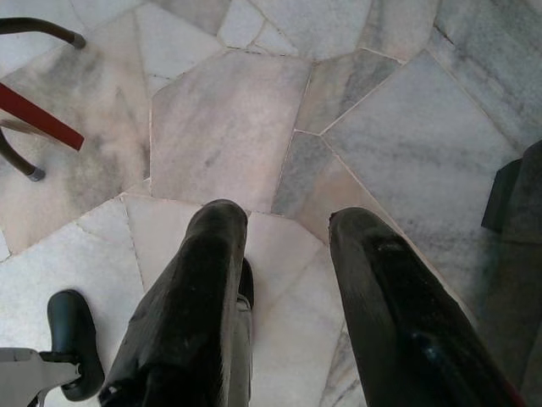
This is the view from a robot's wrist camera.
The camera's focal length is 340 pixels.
- Compute the depth of pixel 340,116 in camera coordinates. Use inches.
= 26.5
- Compute the depth of pixel 35,223 in camera coordinates. Use inches.
= 25.3
- Compute the depth of pixel 457,54 in camera coordinates. Use inches.
= 27.3
- Compute the depth of pixel 279,26 in camera coordinates. Use inches.
= 27.0
- Compute the depth of pixel 378,25 in camera coordinates. Use inches.
= 27.3
- Compute the depth of pixel 450,103 in camera coordinates. Use inches.
= 26.9
- Is distance camera to pixel 57,205 smaller than 10in? (Y/N)
= N.
